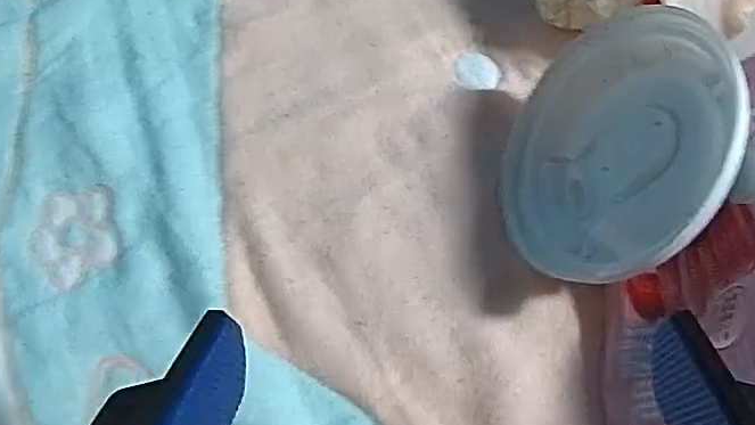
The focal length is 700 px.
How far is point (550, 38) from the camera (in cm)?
29.7
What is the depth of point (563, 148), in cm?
23.4
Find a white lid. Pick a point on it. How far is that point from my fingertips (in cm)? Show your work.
Where the fingertips would meet: at (441, 325), depth ≈ 13.1 cm
White lid: at (631, 135), depth ≈ 21.6 cm
Forward = object depth - fingertip depth = 21.6 - 13.1 = 8.5 cm
Right of the fingertips ≈ 6.0 cm
Down from the fingertips ≈ -3.7 cm
Straight-line distance = √(forward² + right² + down²) = √(8.5² + 6.0² + (-3.7)²) = 11.0 cm
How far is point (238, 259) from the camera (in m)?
0.222
